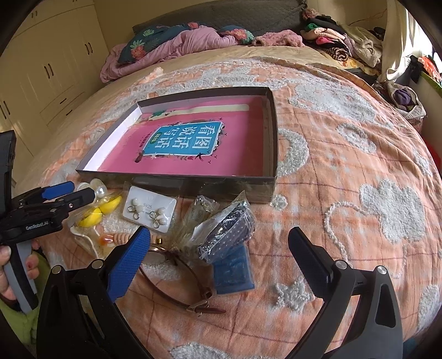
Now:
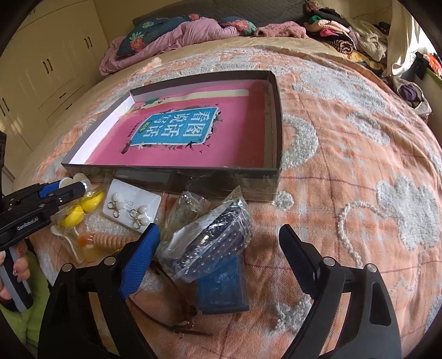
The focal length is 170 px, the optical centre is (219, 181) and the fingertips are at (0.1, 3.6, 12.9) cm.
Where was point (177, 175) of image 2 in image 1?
[191, 182]
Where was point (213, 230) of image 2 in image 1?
[226, 223]
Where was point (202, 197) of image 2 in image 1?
[213, 200]
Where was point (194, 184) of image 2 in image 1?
[206, 190]
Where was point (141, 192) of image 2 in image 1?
[158, 197]
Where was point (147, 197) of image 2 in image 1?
[164, 201]
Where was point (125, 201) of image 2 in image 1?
[144, 204]
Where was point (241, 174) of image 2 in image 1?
[245, 181]
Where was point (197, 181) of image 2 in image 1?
[209, 187]
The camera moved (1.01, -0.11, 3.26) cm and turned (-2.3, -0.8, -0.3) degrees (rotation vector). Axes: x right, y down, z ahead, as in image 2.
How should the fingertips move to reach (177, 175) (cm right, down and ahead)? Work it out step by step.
Same point in image 1: (191, 182)
Lens distortion: too large to triangulate
Depth by eye ≈ 12.8 cm
Right of the camera = (x − centre x) × depth / focal length = (177 − 219) × 12.8 / 170 = -3.2 cm
Down from the camera = (y − centre y) × depth / focal length = (175 − 181) × 12.8 / 170 = -0.5 cm
From the fingertips = (right, down, depth) − fingertips = (-3.2, -0.5, 12.8) − (0.1, 3.6, 12.9) = (-3.3, -4.1, -0.1) cm
Between the fingers? no
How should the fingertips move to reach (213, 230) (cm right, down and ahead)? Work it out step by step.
Same point in image 1: (226, 223)
Lens distortion: small
Without the rotation = (226, 223) rotated by (2.3, 0.8, 0.3) degrees = (228, 216)
Disparity in x = 228 − 213 = 15 px
Pixels from centre = 228 − 219 = 9 px
Depth = (focal length × move right − pixels from centre × move ahead) / disparity = (170 × 1.01 − 9 × 3.26) / 15 = (171.7 − 29.34) / 15 = 142.36 / 15 = 9.5 cm
Right of the camera = (x − centre x) × depth / focal length = (213 − 219) × 9.5 / 170 = -0.3 cm
Down from the camera = (y − centre y) × depth / focal length = (230 − 181) × 9.5 / 170 = 2.7 cm
From the fingertips = (right, down, depth) − fingertips = (-0.3, 2.7, 9.5) − (0.1, 3.6, 12.9) = (-0.4, -0.9, -3.4) cm
Between the fingers? maybe
